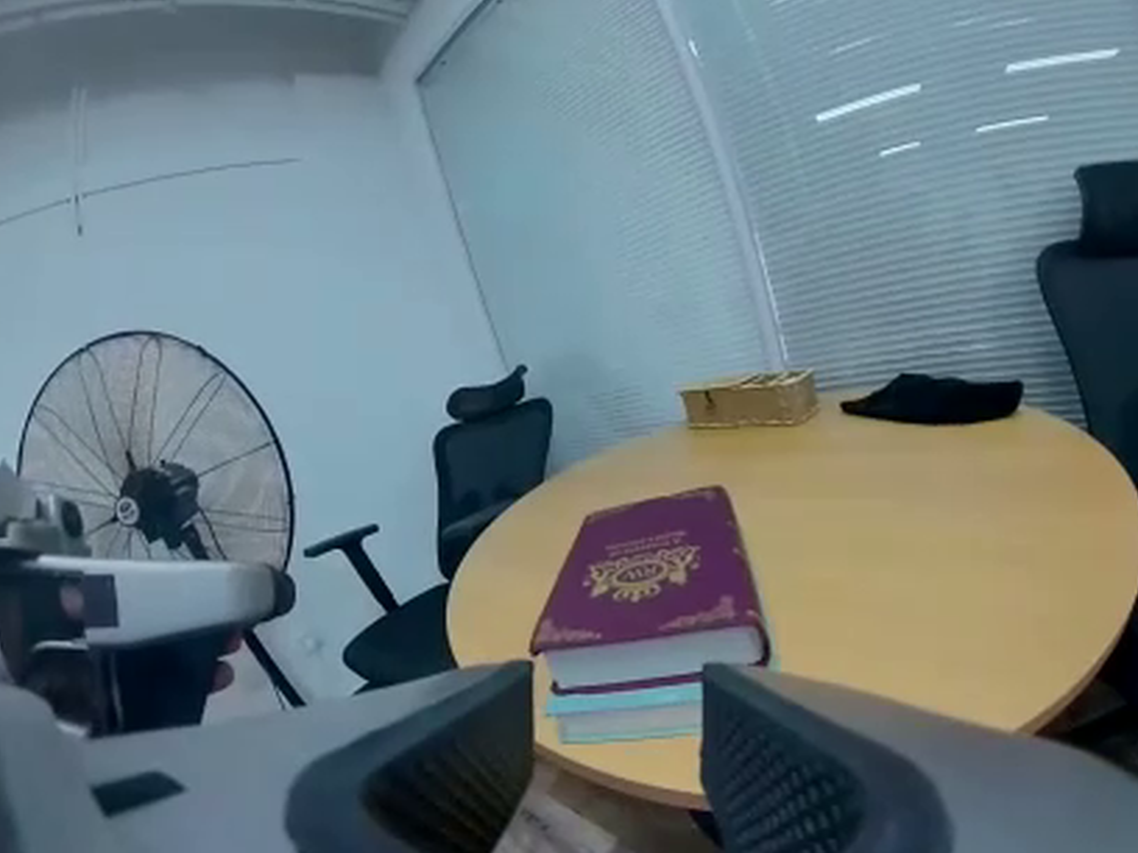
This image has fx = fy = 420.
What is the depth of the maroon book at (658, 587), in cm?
31.8
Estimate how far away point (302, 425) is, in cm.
122.7
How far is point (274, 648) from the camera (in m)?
1.14
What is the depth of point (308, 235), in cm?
120.5
